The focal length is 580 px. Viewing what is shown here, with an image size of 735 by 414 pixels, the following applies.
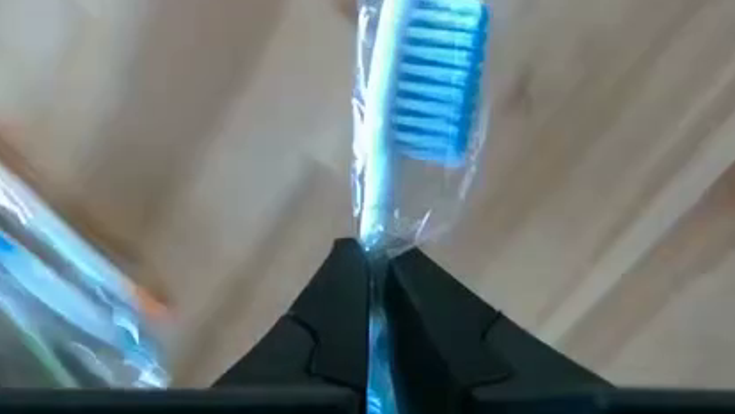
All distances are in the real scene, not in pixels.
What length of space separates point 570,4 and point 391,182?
76 millimetres

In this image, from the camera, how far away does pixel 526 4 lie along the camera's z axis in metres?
0.148

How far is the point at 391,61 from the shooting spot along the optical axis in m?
0.102

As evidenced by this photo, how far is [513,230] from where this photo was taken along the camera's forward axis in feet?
0.530

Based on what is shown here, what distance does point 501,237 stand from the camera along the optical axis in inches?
6.42

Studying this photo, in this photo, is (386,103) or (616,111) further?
(616,111)

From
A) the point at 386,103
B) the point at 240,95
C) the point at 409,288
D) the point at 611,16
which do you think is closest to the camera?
the point at 409,288

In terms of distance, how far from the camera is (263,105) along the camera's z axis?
6.74 inches

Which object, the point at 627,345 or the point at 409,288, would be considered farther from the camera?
the point at 627,345

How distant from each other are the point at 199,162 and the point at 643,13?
0.429 ft

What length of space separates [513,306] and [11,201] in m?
0.176

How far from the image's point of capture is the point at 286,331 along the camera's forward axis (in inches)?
2.76

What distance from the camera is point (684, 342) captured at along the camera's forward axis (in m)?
0.158

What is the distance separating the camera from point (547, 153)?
15.5 centimetres

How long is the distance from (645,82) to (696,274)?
0.164ft

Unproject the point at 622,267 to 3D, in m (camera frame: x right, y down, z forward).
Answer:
(0.066, 0.015, 0.157)

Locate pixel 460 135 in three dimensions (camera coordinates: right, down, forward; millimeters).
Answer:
(17, -13, 106)
